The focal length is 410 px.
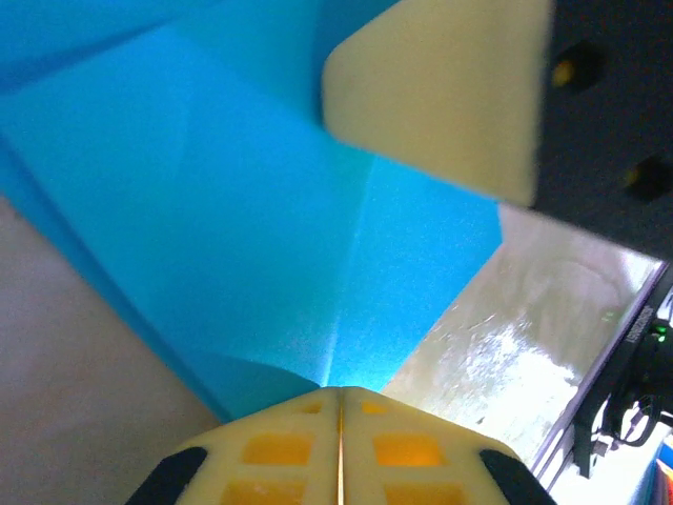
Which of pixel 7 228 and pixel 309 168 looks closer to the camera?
pixel 7 228

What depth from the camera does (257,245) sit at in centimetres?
7.7

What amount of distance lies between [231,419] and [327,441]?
0.03 meters

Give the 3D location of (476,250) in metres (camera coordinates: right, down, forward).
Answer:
(0.044, 0.000, 0.130)

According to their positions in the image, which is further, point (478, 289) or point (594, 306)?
point (594, 306)

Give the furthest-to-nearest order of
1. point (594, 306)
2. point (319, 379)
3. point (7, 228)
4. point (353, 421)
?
point (594, 306)
point (319, 379)
point (353, 421)
point (7, 228)

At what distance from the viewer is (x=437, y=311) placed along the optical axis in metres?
0.12

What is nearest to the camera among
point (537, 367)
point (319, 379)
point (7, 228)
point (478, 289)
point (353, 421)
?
point (7, 228)

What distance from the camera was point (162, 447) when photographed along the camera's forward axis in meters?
0.07

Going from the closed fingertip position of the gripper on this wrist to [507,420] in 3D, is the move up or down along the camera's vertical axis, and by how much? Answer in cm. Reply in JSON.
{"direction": "down", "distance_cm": 4.5}

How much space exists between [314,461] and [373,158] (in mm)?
61

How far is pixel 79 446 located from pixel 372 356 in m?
0.07

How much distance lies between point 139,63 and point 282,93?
24 mm

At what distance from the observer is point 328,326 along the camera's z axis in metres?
0.09

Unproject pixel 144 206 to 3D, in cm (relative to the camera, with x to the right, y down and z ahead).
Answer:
(-2.9, -0.7, 6.2)

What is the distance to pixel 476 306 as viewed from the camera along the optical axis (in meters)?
0.14

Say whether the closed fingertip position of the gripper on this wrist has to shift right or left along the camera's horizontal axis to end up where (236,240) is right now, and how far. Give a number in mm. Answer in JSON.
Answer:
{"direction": "left", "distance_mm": 19}

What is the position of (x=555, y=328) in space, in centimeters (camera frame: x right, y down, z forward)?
(10.6, 3.7, 19.8)

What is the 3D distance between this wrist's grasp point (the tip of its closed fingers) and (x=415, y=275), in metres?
0.04

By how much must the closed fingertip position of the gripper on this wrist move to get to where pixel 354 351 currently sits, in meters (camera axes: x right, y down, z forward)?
(0.003, -0.005, 0.007)

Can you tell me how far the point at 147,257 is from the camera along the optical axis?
0.06 metres

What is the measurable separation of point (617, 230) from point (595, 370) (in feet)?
0.86

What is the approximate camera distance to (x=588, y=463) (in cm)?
28.1

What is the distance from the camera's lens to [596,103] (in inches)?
2.03

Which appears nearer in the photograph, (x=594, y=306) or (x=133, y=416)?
(x=133, y=416)

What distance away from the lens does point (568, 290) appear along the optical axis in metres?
0.20

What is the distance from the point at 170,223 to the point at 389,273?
0.06 meters
